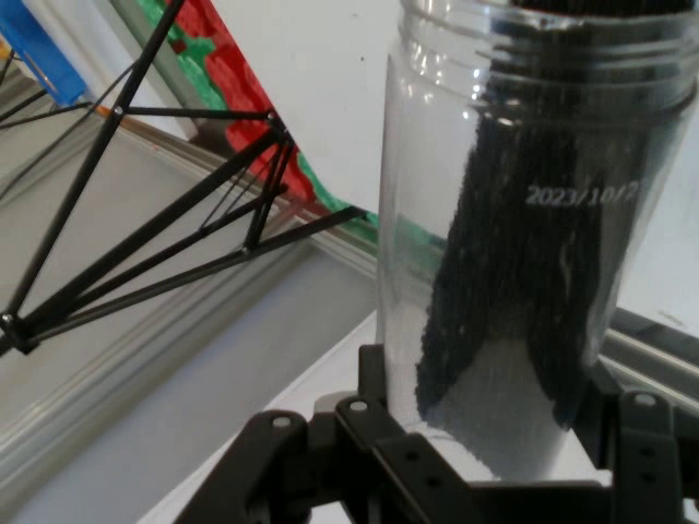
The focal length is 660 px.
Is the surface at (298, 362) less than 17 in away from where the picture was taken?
nope
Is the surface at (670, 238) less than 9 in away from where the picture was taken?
nope
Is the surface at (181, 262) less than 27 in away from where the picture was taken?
nope
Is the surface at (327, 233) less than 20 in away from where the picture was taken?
nope
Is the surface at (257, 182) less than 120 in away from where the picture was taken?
yep
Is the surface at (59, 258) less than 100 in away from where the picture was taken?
yep
